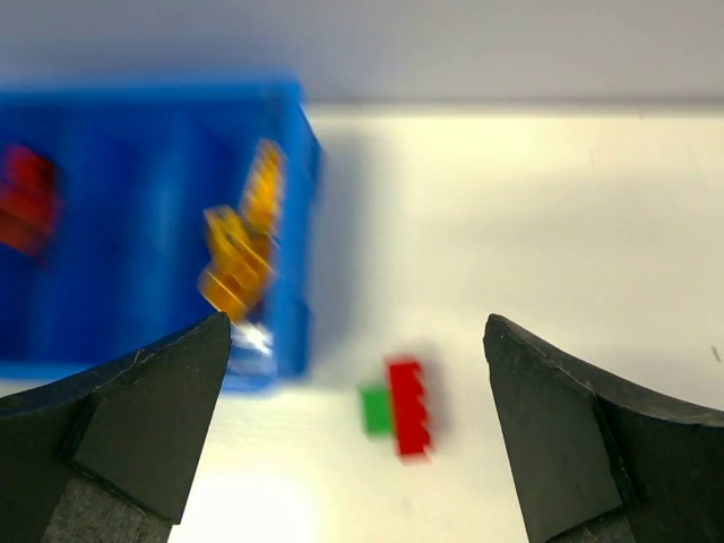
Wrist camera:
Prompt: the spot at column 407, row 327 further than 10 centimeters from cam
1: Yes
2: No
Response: 1

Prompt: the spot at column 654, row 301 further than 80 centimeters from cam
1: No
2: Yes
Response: 1

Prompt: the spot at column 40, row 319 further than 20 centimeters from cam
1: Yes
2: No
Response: 1

